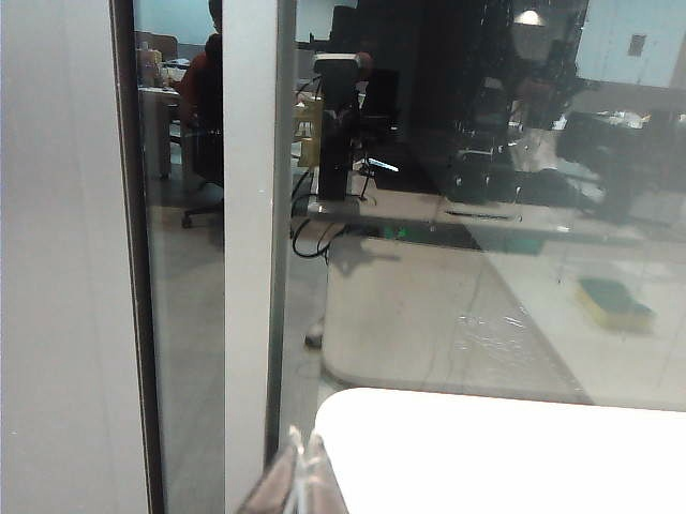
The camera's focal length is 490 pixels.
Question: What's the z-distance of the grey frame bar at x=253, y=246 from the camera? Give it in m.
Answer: 0.370 m

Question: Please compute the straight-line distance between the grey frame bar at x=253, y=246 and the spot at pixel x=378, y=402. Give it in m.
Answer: 0.199 m

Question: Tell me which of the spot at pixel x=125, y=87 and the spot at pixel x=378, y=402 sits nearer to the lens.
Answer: The spot at pixel x=125, y=87

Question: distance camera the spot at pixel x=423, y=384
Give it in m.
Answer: 0.501 m

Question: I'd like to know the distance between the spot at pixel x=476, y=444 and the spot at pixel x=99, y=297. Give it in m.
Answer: 0.346 m

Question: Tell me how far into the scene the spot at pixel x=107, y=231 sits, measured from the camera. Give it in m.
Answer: 0.392 m

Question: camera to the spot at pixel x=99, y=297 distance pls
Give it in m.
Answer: 0.414 m

